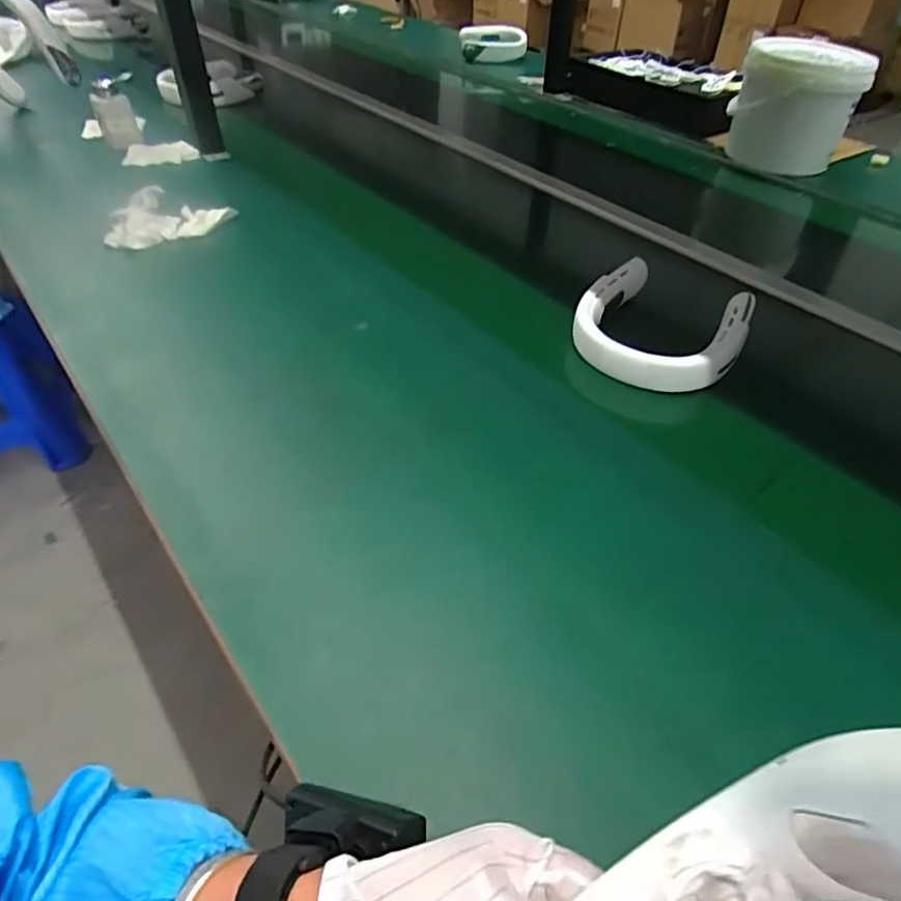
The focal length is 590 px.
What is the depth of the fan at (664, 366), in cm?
68.0
